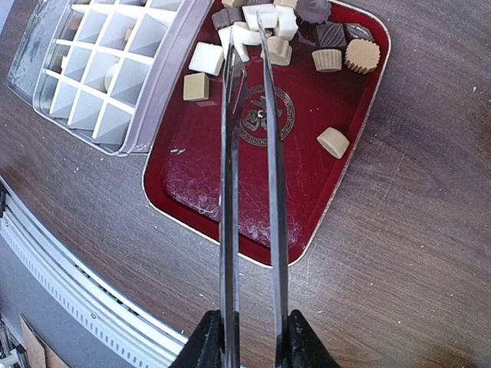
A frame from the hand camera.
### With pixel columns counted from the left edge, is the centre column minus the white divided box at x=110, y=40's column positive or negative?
positive

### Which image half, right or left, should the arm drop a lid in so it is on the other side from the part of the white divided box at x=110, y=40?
right

